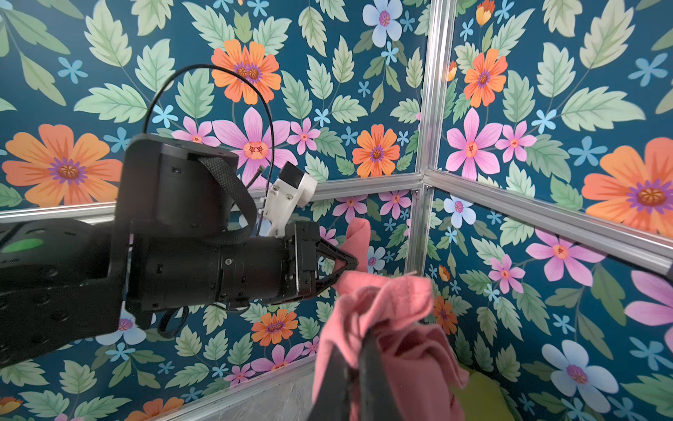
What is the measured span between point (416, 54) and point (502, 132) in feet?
0.771

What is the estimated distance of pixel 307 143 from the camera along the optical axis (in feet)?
1.513

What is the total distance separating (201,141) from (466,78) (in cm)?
49.3

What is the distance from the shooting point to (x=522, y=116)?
0.375 metres

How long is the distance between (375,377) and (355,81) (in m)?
0.479

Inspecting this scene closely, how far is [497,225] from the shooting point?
17.35 inches

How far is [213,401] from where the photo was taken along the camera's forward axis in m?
0.496

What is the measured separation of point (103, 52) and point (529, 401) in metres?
0.844

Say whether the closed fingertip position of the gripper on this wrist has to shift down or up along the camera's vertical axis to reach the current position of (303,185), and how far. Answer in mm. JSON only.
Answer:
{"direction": "up", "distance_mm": 71}

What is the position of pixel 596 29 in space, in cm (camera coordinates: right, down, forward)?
(29.6, -19.7, 28.5)

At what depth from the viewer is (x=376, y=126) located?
1.674ft

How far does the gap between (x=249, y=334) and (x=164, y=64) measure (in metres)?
0.506

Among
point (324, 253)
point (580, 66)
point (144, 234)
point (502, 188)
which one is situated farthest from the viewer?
point (502, 188)

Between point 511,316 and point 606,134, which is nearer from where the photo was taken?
point 606,134

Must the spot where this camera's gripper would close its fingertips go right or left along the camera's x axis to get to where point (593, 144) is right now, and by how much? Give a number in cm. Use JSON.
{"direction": "right", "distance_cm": 31.2}

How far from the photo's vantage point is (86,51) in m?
0.310

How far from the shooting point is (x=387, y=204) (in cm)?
58.6

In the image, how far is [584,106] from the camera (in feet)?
1.001

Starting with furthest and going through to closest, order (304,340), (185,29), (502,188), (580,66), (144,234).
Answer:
(304,340), (502,188), (185,29), (580,66), (144,234)

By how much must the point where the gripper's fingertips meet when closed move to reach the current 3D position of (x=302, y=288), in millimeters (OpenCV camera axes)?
(-41, 19, 110)

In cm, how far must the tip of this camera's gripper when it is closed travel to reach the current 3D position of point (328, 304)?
54.9

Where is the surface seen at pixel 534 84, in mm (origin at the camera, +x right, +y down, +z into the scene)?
(273, -166, 354)

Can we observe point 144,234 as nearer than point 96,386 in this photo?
Yes

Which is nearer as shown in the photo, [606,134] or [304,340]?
[606,134]

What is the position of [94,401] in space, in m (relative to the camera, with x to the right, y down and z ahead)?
(-0.477, 0.343, 0.438)

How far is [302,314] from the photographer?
58.0cm

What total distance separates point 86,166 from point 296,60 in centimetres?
34.8
